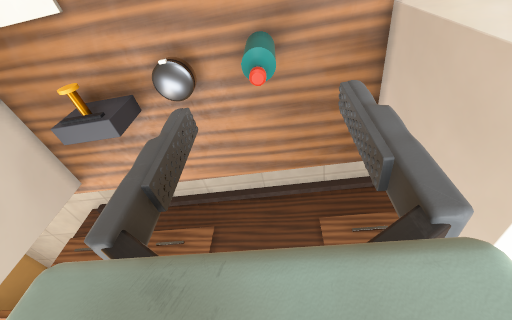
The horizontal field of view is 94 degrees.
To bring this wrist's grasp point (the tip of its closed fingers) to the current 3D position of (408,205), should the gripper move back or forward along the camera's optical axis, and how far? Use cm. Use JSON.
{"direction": "back", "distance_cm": 6.2}

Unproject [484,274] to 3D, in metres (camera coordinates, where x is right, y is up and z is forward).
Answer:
(0.032, -0.016, 0.033)

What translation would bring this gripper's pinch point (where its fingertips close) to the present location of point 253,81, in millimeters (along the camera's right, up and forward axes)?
(-8, 109, 286)

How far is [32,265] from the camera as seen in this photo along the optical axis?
3.071 metres

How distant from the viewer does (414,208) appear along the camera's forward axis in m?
0.063

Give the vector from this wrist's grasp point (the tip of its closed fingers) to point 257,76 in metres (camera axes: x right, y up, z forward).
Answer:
(-0.001, 0.116, 0.280)

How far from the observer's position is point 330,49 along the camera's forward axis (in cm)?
55.2

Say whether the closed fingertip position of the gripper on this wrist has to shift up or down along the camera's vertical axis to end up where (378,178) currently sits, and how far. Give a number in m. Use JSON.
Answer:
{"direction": "down", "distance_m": 0.035}

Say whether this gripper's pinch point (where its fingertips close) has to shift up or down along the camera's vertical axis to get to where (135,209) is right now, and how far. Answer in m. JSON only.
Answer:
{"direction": "down", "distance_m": 0.046}

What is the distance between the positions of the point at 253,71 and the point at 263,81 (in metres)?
0.024

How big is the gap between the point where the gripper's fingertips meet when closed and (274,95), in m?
0.521

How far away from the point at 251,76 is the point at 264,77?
2.3cm

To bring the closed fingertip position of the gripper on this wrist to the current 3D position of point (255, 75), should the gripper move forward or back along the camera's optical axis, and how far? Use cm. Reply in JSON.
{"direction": "forward", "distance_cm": 27.9}

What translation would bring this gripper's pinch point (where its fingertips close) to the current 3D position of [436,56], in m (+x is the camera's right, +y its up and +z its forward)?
(0.280, 0.134, 0.243)

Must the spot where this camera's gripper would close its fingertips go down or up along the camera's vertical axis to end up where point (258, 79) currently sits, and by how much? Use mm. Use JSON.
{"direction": "up", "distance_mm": 112}

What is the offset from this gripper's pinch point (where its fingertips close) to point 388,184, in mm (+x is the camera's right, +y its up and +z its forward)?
(42, -37, -49)

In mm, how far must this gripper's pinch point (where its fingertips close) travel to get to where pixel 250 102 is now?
531

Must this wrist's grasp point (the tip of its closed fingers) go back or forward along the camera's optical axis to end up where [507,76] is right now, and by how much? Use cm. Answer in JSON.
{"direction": "forward", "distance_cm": 12.9}

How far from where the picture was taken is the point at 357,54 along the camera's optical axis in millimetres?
557

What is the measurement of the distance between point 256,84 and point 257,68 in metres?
0.027
